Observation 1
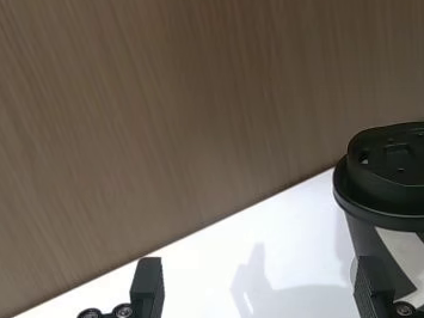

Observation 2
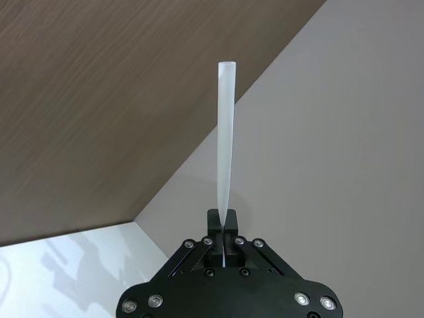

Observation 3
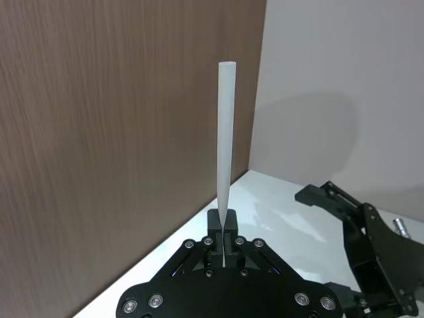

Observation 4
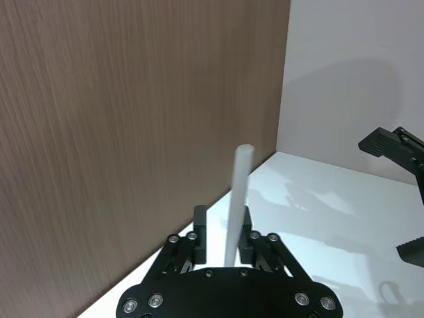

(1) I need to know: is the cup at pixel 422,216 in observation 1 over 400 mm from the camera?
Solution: no
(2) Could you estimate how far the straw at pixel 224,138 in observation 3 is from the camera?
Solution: That's 143 mm.
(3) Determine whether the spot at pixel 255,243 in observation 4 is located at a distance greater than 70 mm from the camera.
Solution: yes
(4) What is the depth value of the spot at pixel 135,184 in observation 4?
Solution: Approximately 350 mm.
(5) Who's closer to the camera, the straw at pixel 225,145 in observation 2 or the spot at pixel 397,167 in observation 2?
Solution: That would be the straw at pixel 225,145 in observation 2.
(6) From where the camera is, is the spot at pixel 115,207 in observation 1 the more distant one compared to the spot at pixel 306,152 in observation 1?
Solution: no
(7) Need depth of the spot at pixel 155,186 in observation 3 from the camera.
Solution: Around 451 mm.
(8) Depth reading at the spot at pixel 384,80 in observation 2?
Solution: It's roughly 630 mm from the lens.
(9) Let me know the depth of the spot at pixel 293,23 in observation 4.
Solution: Roughly 600 mm.
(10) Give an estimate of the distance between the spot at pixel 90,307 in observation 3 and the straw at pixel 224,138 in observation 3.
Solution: Looks like 381 mm.
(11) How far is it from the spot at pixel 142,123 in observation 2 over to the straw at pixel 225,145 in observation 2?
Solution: Around 320 mm, point to point.
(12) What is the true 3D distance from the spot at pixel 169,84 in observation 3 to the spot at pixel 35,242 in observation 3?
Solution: Roughly 277 mm.
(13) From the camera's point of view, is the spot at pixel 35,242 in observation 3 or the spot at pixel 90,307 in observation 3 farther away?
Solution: It's the spot at pixel 90,307 in observation 3.
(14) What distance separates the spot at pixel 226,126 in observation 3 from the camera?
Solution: The camera is 141 mm from the spot at pixel 226,126 in observation 3.
